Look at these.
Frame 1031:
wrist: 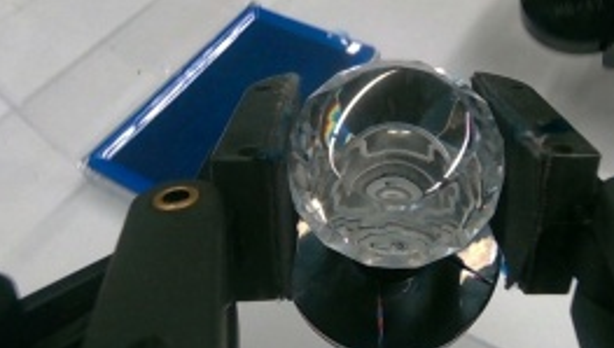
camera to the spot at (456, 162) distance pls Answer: approximately 90 millimeters
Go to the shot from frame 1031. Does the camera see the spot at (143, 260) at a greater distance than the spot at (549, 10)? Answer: no
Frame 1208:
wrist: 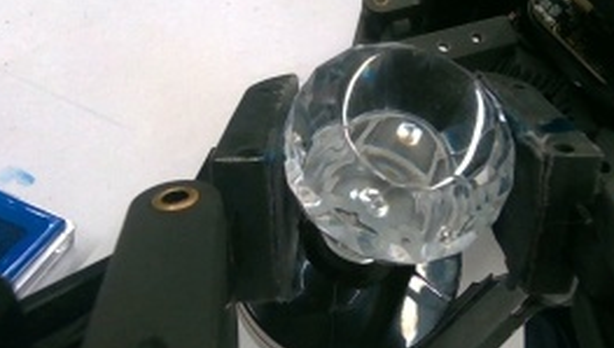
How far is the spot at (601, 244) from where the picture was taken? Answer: approximately 71 millimeters
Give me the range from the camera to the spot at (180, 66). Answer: approximately 282 millimeters
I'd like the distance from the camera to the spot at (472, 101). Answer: approximately 86 millimeters
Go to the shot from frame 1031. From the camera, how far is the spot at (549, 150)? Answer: approximately 75 millimeters
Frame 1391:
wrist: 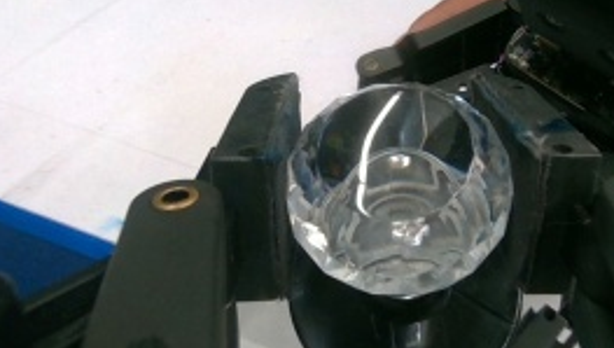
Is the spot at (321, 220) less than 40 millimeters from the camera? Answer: no
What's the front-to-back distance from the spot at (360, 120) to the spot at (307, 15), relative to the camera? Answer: approximately 299 millimeters
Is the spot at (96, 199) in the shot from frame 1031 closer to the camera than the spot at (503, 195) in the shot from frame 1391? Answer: no
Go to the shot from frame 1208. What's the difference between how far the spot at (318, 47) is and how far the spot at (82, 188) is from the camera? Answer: approximately 121 millimeters
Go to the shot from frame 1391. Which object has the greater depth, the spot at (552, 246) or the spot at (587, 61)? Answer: the spot at (587, 61)
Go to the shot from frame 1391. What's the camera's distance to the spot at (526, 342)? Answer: approximately 125 millimeters
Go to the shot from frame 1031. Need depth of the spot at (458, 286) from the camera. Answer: approximately 106 millimeters
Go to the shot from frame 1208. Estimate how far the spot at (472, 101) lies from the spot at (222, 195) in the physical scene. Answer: approximately 45 millimeters
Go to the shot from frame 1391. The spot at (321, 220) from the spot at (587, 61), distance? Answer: approximately 109 millimeters
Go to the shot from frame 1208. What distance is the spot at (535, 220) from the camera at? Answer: approximately 80 millimeters
